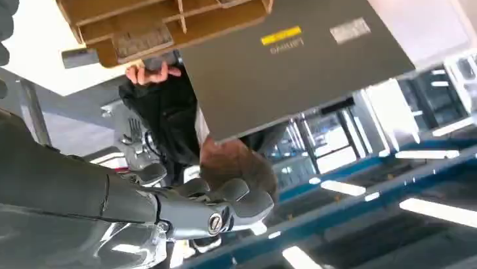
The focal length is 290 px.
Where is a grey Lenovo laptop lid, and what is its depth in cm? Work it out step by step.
Pixel: (321, 50)
Edge pixels: (194, 87), (377, 15)
Apparent span = √((377 - 194)² + (87 - 15)²) = 197 px
Real span ≈ 35.0 cm
Depth = focal length × real span / apparent span = 290 × 35.0 / 197 = 51.5 cm
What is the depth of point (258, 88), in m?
0.47
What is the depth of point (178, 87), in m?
0.92
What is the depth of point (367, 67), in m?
0.47
